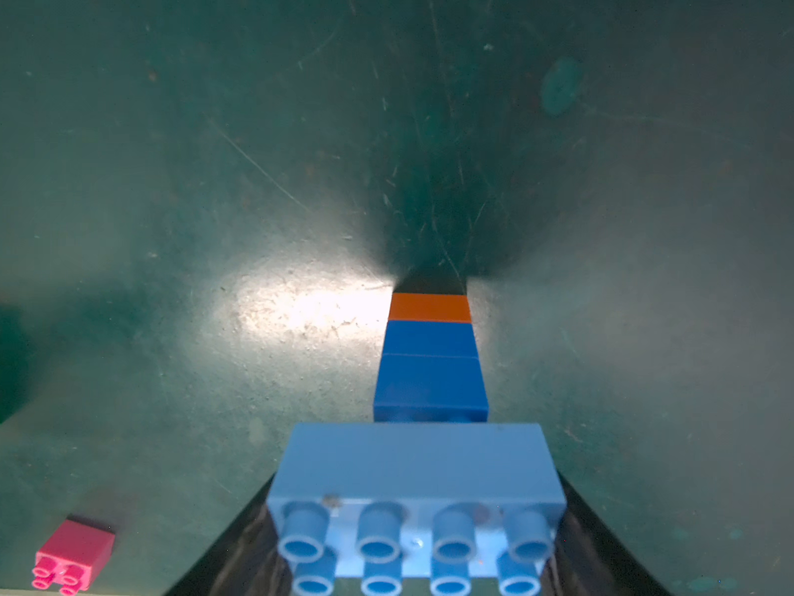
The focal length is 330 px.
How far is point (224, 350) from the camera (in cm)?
16.1
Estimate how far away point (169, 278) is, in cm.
14.6
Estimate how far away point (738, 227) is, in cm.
12.4
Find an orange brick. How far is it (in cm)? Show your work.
Position in the image: (411, 307)
Opposite edges: (390, 306), (469, 309)
Apparent size = √((469 − 390)² + (309 − 306)²) = 79 px
Real size ≈ 3.0 cm
Depth = focal length × real size / apparent size = 330 × 3.0 / 79 = 12.5 cm
